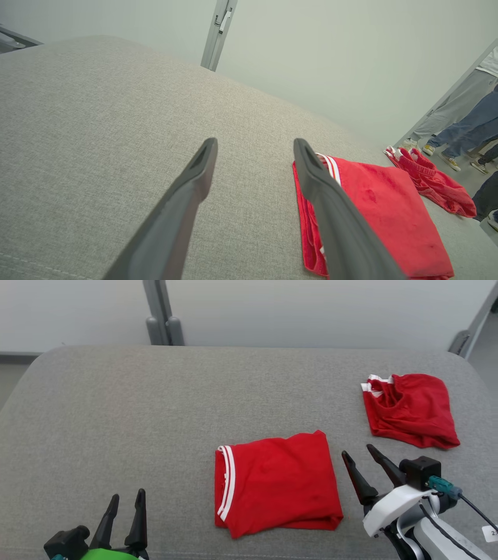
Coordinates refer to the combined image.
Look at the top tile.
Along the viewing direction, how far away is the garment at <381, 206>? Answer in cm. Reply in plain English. From the lens, the garment at <381, 206> is about 23.1 cm away.
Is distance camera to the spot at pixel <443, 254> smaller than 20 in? Yes.
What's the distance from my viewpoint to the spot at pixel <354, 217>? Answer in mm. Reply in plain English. The spot at pixel <354, 217> is at a depth of 62 mm.
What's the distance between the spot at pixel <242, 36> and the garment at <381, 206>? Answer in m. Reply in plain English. The distance separating the spot at pixel <242, 36> and the garment at <381, 206> is roughly 0.694 m.
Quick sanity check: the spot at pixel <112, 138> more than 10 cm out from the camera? Yes.
